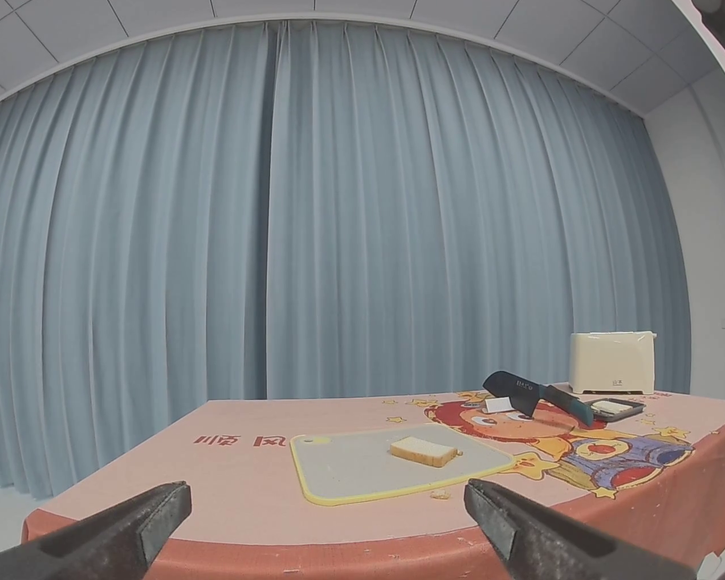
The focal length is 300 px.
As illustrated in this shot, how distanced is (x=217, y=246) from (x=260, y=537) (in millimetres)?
1244

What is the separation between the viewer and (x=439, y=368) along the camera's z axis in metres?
1.302

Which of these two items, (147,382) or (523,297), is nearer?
(147,382)

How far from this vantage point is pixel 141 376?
3.545ft

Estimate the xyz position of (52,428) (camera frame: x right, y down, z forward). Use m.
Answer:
(-1.581, 0.650, 0.912)

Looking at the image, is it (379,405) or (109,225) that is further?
(109,225)

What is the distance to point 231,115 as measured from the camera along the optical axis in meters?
1.340

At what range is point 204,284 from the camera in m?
1.160

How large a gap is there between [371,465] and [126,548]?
1.011ft

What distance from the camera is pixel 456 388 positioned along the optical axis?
1.309 meters

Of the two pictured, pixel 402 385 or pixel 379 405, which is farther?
pixel 402 385

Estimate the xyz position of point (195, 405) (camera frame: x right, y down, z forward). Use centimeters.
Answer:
(-72.0, 48.8, 109.1)

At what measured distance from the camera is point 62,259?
1.065 meters

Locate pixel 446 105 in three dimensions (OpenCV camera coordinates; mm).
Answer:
(491, -1056, 1586)

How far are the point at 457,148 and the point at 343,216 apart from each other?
0.751 meters

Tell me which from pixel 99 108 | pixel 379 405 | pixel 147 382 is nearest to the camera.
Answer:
pixel 379 405

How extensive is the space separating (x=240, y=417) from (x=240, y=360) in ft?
2.167

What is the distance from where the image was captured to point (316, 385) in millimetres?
1184

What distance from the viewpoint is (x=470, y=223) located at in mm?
1460

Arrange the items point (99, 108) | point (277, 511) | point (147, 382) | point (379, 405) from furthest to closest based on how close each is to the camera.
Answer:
1. point (99, 108)
2. point (147, 382)
3. point (379, 405)
4. point (277, 511)

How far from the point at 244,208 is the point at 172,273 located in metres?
0.432

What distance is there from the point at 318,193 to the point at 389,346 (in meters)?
0.743

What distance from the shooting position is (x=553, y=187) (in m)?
1.621
